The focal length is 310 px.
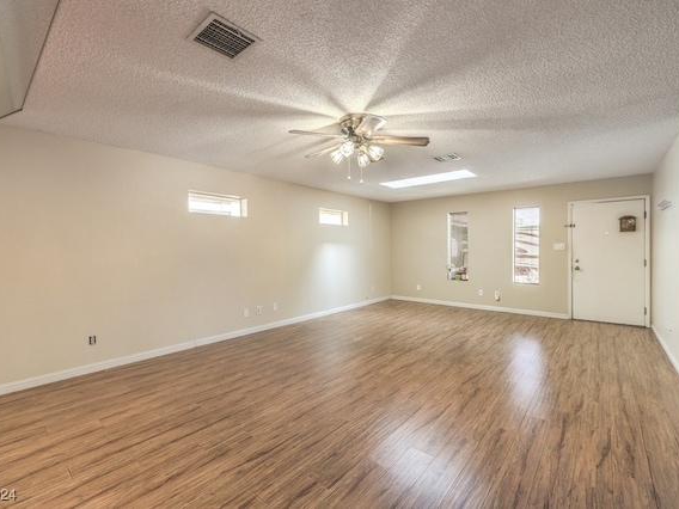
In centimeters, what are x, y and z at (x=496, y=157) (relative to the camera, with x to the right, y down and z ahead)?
(211, -132, 426)

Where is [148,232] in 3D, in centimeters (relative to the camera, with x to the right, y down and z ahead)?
(-249, -29, 397)

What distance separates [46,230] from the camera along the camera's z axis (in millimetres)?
3205

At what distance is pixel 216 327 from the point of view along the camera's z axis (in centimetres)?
467

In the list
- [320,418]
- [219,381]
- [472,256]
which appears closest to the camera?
[320,418]

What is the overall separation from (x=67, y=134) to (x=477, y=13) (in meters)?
4.00

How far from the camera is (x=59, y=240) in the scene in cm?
329

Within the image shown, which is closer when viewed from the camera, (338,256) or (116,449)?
(116,449)

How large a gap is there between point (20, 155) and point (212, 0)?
3031mm

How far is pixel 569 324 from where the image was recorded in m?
5.57

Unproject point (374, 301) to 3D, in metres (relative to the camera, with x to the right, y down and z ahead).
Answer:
(0.87, 1.20, 7.88)

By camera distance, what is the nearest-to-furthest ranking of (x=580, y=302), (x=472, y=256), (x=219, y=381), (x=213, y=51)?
(x=213, y=51)
(x=219, y=381)
(x=580, y=302)
(x=472, y=256)

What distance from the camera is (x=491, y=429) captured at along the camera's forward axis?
95.1 inches

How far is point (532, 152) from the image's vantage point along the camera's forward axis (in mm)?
4073

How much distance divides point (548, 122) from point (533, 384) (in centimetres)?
262

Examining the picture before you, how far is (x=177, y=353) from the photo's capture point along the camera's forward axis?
4139 mm

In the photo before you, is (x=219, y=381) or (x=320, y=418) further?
(x=219, y=381)

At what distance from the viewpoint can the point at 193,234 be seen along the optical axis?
174 inches

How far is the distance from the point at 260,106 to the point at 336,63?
92 centimetres

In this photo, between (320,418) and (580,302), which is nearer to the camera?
(320,418)

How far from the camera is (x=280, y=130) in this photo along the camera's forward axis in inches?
128

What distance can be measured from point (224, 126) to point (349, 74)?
5.07 ft

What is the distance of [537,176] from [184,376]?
6.08 meters
